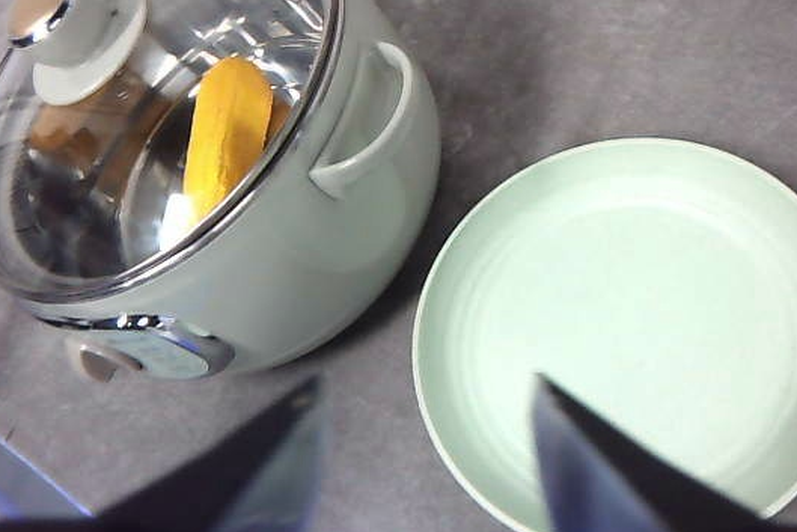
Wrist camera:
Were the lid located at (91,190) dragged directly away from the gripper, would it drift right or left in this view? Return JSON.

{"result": "left"}

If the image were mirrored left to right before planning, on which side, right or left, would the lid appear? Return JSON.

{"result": "right"}

